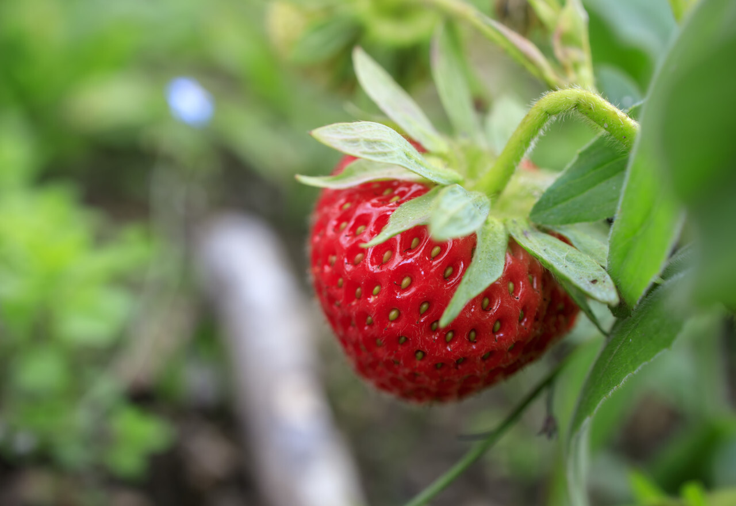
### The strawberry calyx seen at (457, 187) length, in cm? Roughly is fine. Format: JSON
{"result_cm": 4}

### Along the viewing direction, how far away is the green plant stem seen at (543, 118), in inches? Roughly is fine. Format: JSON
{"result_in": 4}

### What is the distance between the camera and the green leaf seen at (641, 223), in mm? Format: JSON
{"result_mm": 92}

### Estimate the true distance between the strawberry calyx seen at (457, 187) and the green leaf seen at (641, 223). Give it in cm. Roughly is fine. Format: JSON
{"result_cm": 2}

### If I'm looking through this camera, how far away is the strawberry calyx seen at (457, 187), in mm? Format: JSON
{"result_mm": 106}

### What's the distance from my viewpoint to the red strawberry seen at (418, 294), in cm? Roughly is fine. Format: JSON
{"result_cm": 11}

